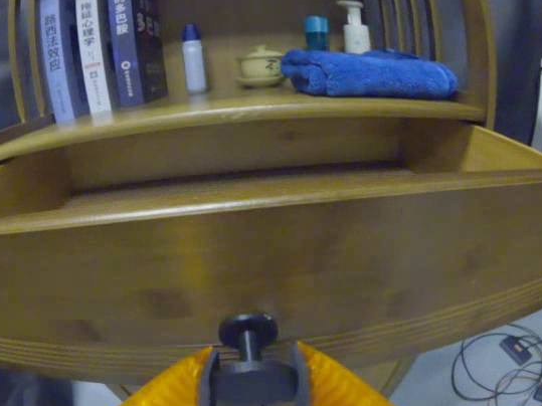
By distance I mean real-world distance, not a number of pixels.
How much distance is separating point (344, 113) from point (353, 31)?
1.099ft

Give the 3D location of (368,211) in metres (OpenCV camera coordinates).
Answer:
(0.036, 0.003, 0.118)

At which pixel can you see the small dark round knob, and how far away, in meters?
(248, 330), 0.131 meters

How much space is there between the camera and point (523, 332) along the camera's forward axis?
2.634 ft

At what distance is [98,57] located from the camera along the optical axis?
0.385 metres

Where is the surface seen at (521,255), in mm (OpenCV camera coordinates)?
(138, 29, 140)

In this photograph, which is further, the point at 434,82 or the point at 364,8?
the point at 364,8

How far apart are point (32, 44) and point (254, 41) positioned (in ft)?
1.278

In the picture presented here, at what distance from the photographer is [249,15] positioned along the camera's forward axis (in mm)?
524

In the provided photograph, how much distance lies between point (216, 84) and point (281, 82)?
148 mm

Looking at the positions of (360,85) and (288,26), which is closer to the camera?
(360,85)

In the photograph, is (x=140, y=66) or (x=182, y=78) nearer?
(x=140, y=66)

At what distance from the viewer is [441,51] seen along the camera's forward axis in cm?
34.1

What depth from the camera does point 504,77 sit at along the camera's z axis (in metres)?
0.684

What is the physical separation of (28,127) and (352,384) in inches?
18.27

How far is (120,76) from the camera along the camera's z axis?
40.4 centimetres

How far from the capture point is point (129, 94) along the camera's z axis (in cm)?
41.8

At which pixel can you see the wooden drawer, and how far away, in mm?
(249,255), 120 mm

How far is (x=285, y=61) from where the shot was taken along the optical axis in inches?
16.77
